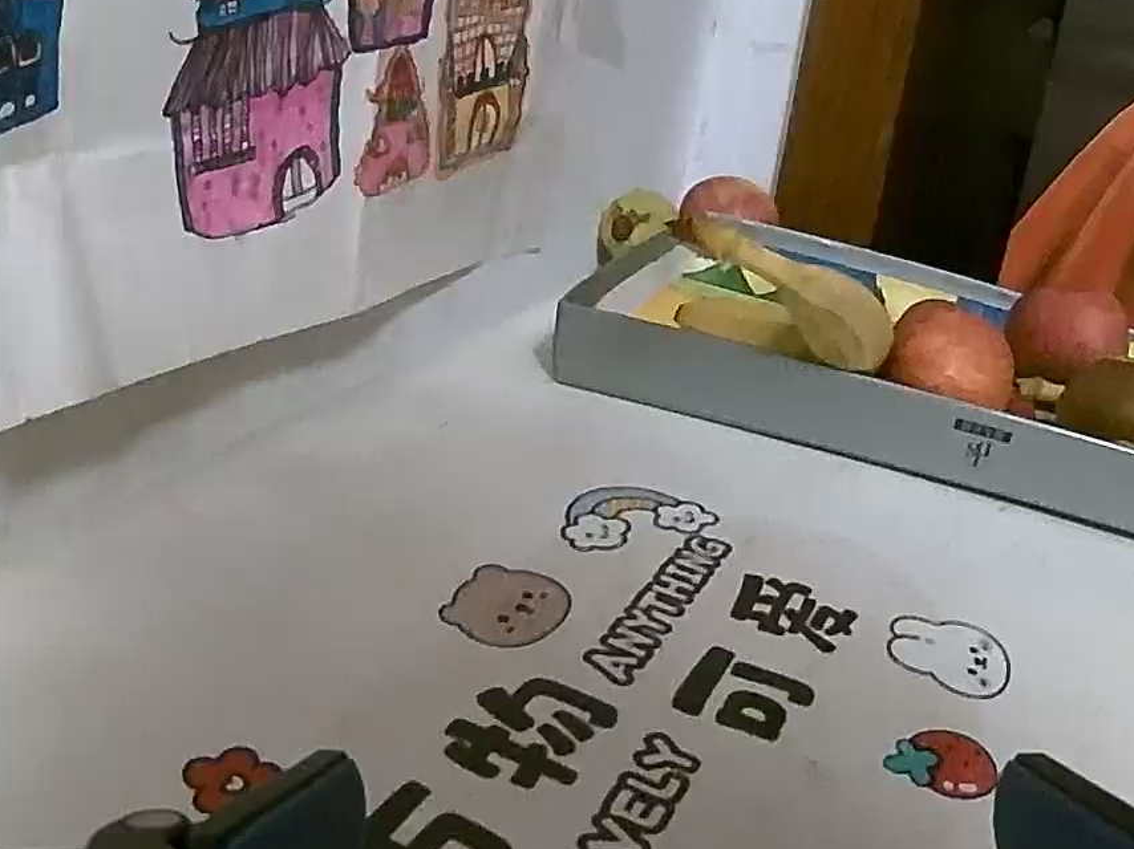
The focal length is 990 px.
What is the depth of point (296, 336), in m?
0.347
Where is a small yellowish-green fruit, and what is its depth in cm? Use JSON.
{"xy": [634, 222], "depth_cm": 57.9}
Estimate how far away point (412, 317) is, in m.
0.414
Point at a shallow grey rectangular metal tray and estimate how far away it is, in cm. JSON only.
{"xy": [1094, 451], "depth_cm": 37.1}
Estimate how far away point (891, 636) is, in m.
0.295
